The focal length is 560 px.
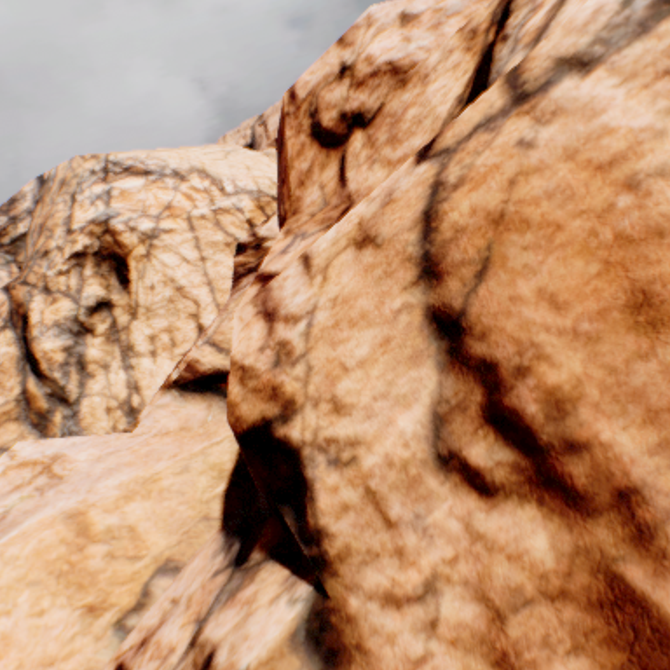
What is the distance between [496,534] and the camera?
340cm

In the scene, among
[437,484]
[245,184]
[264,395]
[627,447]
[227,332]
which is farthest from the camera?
[245,184]

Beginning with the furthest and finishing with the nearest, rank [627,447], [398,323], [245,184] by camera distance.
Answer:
[245,184]
[398,323]
[627,447]

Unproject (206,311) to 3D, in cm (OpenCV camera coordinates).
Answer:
(-428, -88, 1946)

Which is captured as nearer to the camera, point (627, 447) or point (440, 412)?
point (627, 447)

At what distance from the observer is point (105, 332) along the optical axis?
1957cm

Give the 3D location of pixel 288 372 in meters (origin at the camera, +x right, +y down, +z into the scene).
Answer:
(-0.36, 0.29, 4.68)

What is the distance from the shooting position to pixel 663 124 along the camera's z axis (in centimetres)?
305

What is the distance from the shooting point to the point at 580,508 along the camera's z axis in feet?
10.1

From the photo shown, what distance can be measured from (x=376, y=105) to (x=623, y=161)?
396 cm

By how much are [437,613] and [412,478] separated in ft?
2.62

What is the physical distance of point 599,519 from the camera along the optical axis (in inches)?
118

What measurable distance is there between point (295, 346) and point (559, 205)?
239 centimetres

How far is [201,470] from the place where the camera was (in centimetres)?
792

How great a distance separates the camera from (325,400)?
4374 millimetres

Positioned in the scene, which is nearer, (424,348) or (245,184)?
(424,348)

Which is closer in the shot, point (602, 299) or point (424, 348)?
point (602, 299)

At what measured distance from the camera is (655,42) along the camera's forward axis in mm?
3251

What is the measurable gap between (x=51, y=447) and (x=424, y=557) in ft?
24.6

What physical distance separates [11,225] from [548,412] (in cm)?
2591

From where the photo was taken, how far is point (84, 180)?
21.4 metres

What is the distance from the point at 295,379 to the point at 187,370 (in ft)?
15.9

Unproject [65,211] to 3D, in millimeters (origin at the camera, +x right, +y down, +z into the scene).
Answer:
(-9688, -4556, 20928)
